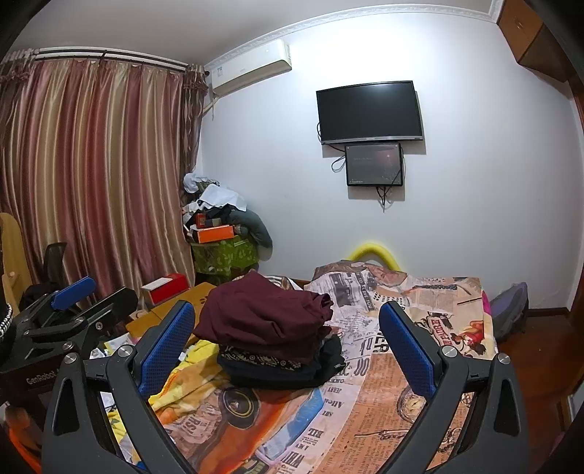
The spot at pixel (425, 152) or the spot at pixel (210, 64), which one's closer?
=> The spot at pixel (425, 152).
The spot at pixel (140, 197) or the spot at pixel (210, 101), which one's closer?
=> The spot at pixel (140, 197).
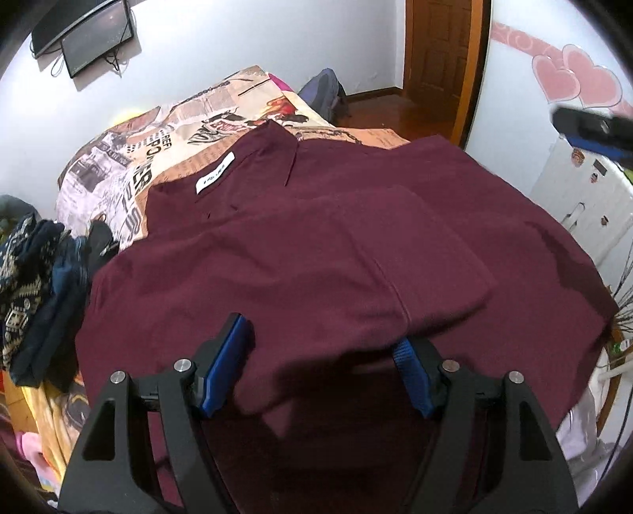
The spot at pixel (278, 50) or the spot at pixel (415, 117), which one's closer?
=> The spot at pixel (278, 50).
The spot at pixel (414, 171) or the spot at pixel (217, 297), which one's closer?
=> The spot at pixel (217, 297).
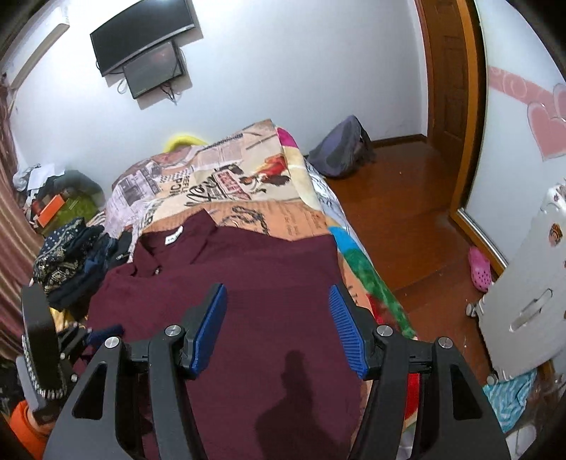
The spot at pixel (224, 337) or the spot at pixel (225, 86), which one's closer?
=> The spot at pixel (224, 337).
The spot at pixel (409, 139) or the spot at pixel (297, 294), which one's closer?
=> The spot at pixel (297, 294).
